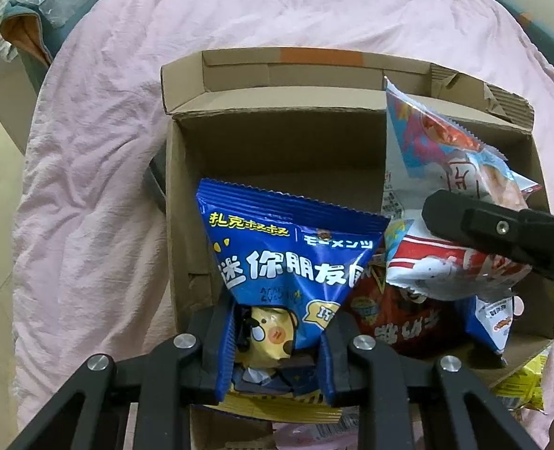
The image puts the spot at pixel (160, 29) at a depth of 35 centimetres.
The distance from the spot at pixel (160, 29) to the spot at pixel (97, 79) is 15 centimetres.
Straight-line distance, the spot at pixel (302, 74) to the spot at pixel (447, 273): 27 centimetres.
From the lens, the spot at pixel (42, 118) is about 24 centimetres away.
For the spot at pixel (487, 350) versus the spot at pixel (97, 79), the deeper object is the spot at pixel (97, 79).
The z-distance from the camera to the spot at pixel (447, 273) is 10 centimetres.
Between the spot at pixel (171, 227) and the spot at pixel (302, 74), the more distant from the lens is the spot at pixel (302, 74).
